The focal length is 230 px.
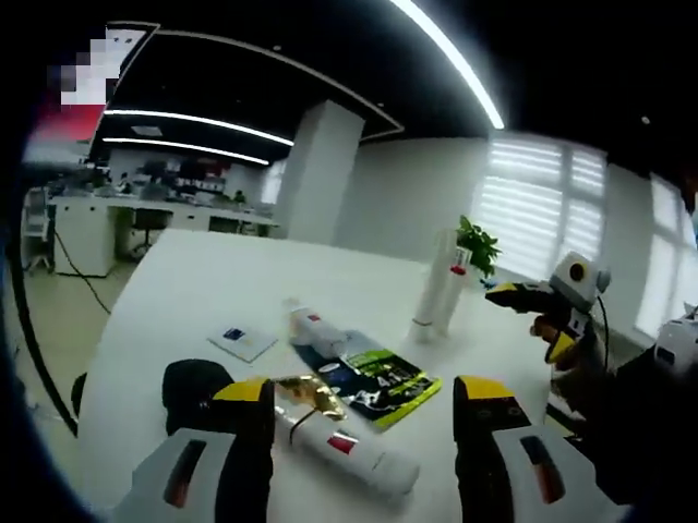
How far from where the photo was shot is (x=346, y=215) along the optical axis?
3.94m

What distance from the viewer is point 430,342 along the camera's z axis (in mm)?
357

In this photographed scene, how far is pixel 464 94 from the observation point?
1.79m

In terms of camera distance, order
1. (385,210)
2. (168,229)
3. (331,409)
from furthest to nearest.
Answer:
(385,210) > (168,229) > (331,409)

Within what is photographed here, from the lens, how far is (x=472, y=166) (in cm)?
243.3

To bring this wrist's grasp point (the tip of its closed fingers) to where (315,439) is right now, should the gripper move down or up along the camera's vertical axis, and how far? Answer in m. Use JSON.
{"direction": "down", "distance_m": 0.050}

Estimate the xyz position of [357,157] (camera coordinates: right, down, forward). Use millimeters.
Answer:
(-54, -2172, 3855)

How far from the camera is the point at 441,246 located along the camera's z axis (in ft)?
1.05

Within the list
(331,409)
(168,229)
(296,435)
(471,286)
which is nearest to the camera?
(296,435)

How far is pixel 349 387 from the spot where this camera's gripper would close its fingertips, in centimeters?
9.9

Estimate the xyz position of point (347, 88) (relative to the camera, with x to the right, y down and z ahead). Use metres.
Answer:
(-0.155, -2.266, 2.120)

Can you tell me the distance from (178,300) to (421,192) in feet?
10.28

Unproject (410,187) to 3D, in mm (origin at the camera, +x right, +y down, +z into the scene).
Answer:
(718, -1247, 3068)

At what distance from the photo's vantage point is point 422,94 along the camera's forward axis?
2.04m

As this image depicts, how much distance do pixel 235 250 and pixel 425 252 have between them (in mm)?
2582

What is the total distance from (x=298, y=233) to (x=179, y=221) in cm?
146.8

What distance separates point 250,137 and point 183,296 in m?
5.50

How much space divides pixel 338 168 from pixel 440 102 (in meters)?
1.60

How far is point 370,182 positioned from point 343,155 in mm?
892

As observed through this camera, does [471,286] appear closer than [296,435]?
No

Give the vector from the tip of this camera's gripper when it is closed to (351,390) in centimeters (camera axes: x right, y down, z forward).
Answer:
(-0.5, 5.9, 7.6)

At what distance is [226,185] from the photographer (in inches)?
171.19

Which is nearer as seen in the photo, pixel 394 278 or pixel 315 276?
pixel 315 276

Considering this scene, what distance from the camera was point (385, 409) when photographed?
0.18 metres

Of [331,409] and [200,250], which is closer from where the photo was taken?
[331,409]

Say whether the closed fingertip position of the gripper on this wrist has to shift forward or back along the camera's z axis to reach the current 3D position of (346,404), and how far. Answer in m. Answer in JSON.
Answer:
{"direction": "forward", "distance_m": 0.056}

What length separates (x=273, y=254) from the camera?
28.11 inches
